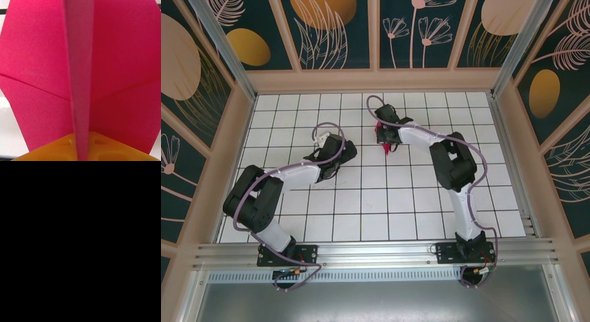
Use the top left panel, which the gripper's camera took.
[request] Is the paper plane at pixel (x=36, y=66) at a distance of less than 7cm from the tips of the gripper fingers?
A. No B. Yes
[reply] B. Yes
